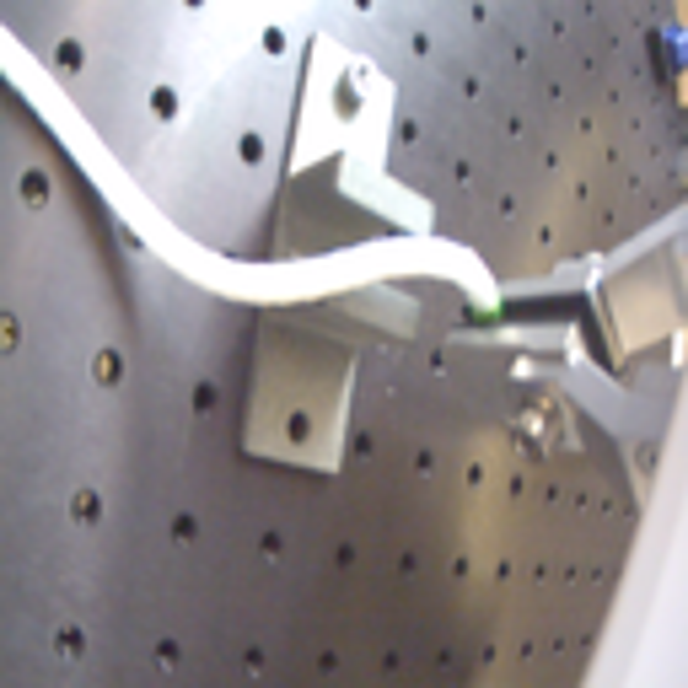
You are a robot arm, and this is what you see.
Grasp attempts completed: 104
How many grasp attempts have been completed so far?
So far, 104 grasp attempts have been completed.
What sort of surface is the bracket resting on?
It is resting on a shiny grey metal surface.
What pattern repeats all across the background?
Rows of small round holes
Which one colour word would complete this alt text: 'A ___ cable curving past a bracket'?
White
how far away is pixel [524, 513] from the camera in this shot
(Unit: centimeters)
~21.0 cm
Identify the one closer to the camera: pixel [373, 77] or pixel [158, 325].
Pixel [158, 325]
Can you see whether pixel [169, 233] or the point at [314, 223] is farther from the camera?
The point at [314, 223]
